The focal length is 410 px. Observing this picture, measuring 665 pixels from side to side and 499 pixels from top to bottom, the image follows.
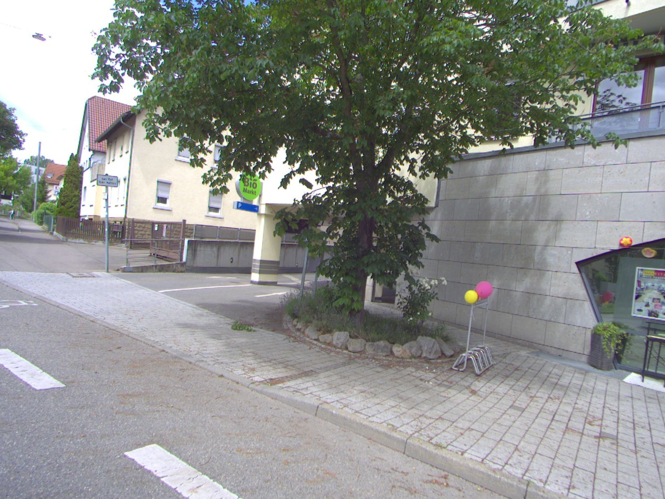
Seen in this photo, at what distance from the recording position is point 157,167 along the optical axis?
83.5 ft

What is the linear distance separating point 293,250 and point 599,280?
18489 mm

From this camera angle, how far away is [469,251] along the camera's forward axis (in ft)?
33.0

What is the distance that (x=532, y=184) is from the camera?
351 inches

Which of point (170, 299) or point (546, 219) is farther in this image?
point (170, 299)

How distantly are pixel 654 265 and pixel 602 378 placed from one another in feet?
7.54

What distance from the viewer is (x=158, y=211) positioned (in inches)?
1008

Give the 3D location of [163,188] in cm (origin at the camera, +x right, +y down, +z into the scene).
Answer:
(-1044, -359, 2580)

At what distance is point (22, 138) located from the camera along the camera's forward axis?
21999 mm

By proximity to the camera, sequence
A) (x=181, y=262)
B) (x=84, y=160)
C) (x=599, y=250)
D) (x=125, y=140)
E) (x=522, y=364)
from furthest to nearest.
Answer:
(x=84, y=160), (x=125, y=140), (x=181, y=262), (x=599, y=250), (x=522, y=364)

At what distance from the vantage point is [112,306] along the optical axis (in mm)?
8298

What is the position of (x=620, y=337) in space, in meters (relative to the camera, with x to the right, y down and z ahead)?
(5.14, 1.51, 7.15)

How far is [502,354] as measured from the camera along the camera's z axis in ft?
25.2

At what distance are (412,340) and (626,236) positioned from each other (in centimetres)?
444

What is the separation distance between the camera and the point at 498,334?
9244mm

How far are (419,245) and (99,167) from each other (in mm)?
32822

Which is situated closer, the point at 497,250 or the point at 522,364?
the point at 522,364

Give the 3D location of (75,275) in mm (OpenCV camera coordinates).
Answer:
(-7260, 703, 11771)

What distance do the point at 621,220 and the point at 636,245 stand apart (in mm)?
517

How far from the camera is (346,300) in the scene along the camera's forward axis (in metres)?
7.17

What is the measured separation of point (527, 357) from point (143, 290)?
29.9ft

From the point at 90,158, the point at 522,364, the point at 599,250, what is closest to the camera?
the point at 522,364

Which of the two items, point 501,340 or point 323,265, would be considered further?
point 501,340
